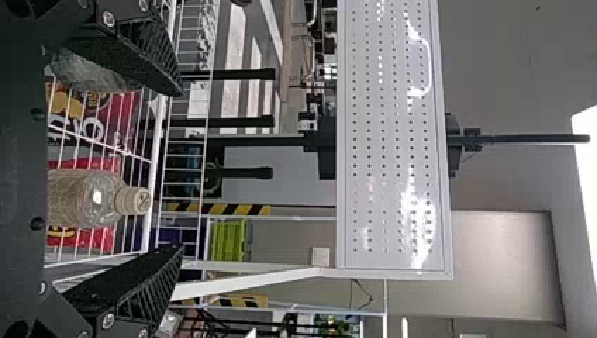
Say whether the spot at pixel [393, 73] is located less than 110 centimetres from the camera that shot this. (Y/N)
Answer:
Y
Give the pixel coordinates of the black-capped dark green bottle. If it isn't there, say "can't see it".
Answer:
can't see it
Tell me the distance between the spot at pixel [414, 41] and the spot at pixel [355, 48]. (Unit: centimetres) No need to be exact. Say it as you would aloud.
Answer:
eleven centimetres
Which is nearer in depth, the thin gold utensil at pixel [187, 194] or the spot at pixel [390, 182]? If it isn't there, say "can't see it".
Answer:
can't see it
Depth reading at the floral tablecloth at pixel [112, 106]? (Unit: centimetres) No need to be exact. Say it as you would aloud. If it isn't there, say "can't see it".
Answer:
can't see it
